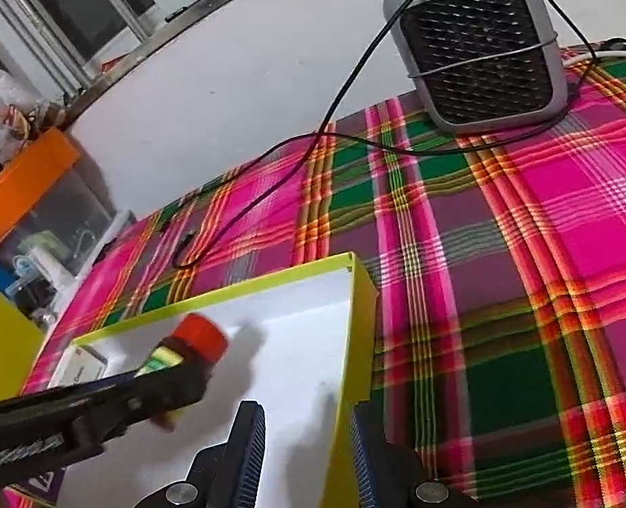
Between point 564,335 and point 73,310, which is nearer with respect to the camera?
point 564,335

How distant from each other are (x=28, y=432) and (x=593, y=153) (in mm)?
327

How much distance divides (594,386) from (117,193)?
2.633ft

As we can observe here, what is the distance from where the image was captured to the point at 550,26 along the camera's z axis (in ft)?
0.75

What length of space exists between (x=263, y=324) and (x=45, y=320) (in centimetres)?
44.5

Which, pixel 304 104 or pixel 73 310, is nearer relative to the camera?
pixel 73 310

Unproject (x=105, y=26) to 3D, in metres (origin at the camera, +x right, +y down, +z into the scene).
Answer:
(-0.388, -0.447, 0.645)

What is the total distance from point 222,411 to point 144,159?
60.1 cm

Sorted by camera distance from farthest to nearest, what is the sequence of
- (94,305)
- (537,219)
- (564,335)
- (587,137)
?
(94,305) → (587,137) → (537,219) → (564,335)

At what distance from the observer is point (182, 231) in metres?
0.47

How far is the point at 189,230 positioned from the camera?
45.9 centimetres

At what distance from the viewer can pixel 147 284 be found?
16.33 inches

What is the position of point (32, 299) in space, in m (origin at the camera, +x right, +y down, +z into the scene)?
(-0.474, 0.064, 0.593)

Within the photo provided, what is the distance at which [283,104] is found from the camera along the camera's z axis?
63.0cm

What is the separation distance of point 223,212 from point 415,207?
234mm

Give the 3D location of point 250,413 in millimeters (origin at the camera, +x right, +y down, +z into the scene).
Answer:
(-17, 43, 107)

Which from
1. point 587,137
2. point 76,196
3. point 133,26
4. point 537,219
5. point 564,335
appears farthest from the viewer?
point 76,196

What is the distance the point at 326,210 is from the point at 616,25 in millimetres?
598

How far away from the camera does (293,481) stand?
0.557 ft

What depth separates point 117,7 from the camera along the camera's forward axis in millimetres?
537

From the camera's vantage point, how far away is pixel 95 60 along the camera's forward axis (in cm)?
68.4

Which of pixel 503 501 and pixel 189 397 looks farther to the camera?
pixel 189 397

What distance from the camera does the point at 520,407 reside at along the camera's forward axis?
0.15 m
